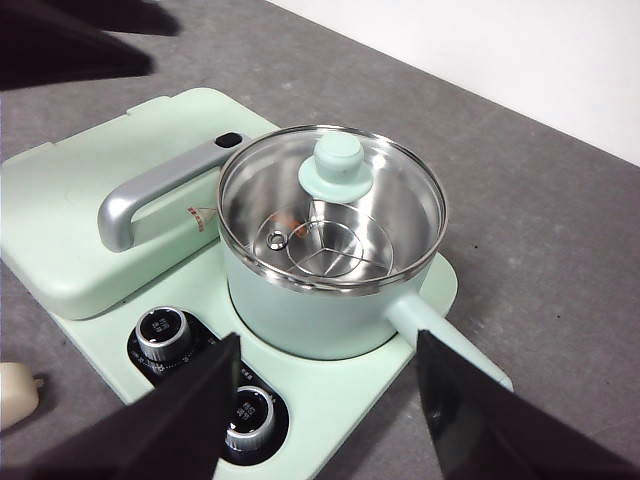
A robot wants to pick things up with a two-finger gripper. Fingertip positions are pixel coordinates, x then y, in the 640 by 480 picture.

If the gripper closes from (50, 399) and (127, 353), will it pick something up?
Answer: No

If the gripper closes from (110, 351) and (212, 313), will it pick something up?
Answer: No

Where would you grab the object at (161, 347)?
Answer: [[131, 306], [204, 372]]

